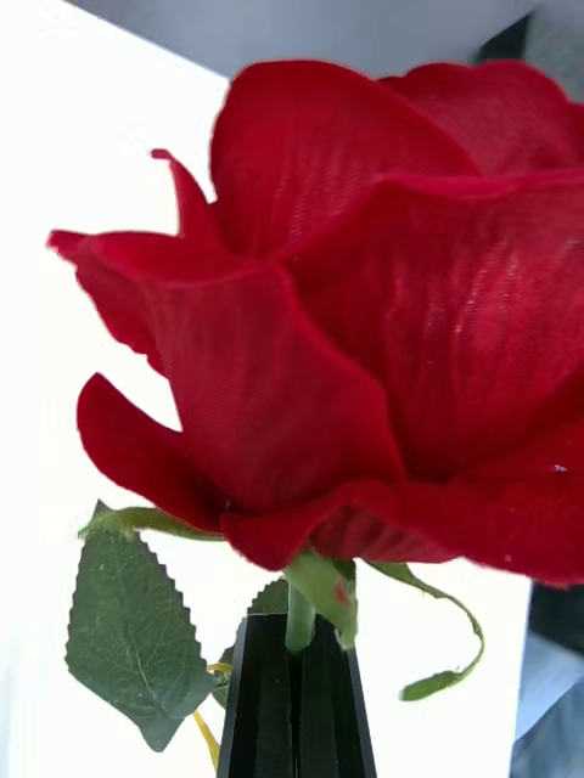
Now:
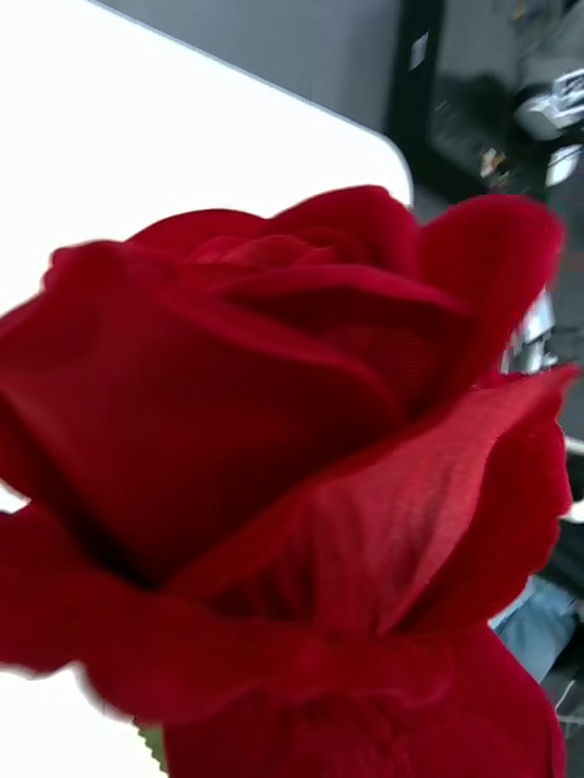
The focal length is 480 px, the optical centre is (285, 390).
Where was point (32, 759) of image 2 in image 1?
out of view
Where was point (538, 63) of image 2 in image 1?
out of view
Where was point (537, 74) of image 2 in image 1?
out of view
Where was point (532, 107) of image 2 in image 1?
out of view
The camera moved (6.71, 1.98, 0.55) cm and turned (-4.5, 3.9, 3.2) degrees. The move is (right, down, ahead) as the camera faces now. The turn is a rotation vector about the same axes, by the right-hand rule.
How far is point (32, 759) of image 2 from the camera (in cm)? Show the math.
Match in image 1: out of view, so can't triangulate
Estimated depth ≈ 29.1 cm
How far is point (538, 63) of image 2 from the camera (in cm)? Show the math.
Match in image 1: out of view, so can't triangulate
Estimated depth ≈ 130.4 cm
